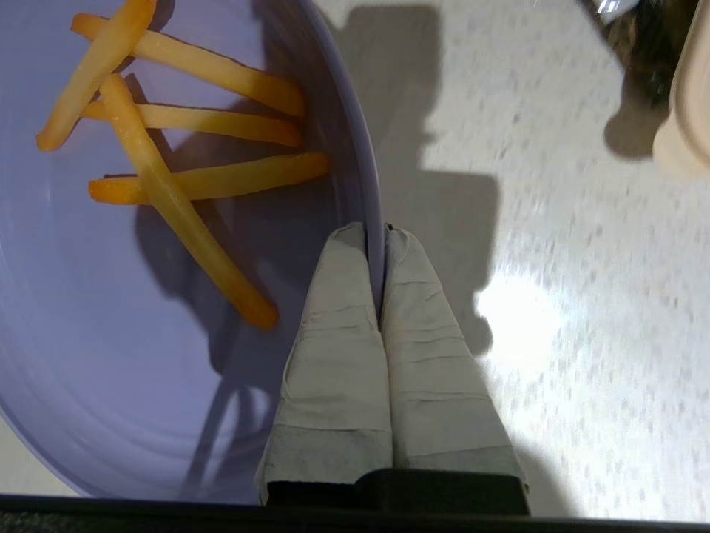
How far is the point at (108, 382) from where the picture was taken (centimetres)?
20.1
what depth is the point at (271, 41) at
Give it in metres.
0.159
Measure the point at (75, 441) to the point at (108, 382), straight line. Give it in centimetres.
2.7
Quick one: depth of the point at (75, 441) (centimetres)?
19.1
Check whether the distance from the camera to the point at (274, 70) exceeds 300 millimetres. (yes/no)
no
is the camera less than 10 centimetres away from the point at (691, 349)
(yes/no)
no
